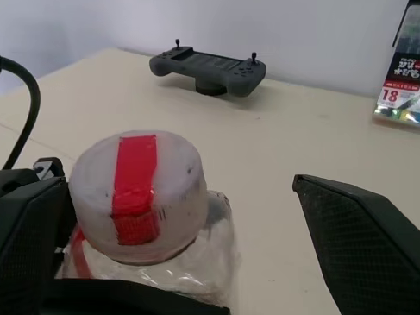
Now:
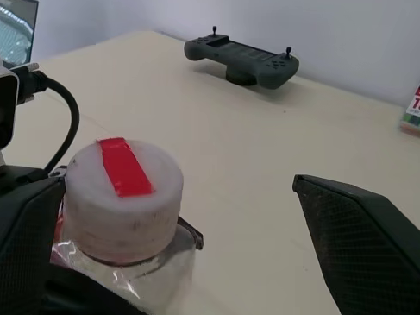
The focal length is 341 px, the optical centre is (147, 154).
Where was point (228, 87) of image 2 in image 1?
[200, 99]
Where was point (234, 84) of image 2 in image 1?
[204, 95]
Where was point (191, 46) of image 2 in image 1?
[156, 61]
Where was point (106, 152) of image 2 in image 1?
moved
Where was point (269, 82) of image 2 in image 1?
[240, 90]
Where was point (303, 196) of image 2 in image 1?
on the gripper
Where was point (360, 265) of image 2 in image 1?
on the gripper
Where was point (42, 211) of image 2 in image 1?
on the gripper
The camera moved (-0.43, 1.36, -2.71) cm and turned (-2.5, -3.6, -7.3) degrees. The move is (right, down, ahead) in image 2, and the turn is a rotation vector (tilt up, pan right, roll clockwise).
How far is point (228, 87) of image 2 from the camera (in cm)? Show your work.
In image 1: (200, 99)
Lens distortion: small
With the camera's turn undone = (200, 99) rotated by (2.5, 3.6, 7.3) degrees = (230, 92)
Shift in y = 92 - 87 = 5 px, too small to triangulate
Depth by eye: about 64.8 cm
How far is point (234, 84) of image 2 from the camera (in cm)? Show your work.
In image 1: (204, 95)
Lens distortion: small
With the camera's turn undone = (204, 95) rotated by (2.5, 3.6, 7.3) degrees = (235, 88)
Shift in y = 88 - 84 = 4 px, too small to triangulate
Depth by eye: about 66.1 cm
